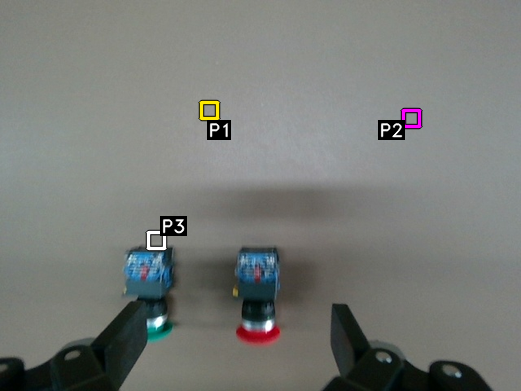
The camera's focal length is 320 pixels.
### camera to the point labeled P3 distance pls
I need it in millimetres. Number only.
295

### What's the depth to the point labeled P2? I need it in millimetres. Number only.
269

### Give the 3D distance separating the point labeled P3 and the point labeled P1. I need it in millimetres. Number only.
129

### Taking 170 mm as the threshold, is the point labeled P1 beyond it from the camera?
Yes

